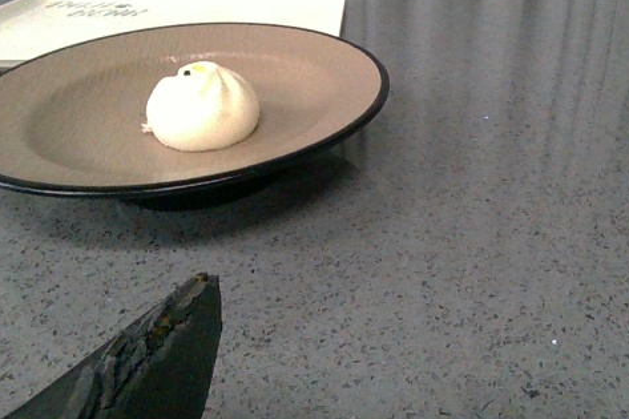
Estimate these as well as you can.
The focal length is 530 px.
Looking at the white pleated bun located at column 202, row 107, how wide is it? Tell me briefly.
I'd put it at 5.7cm.
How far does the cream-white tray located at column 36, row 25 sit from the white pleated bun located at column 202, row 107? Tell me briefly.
That's roughly 42.0cm.
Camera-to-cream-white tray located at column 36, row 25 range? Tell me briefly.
That's 55.7cm.
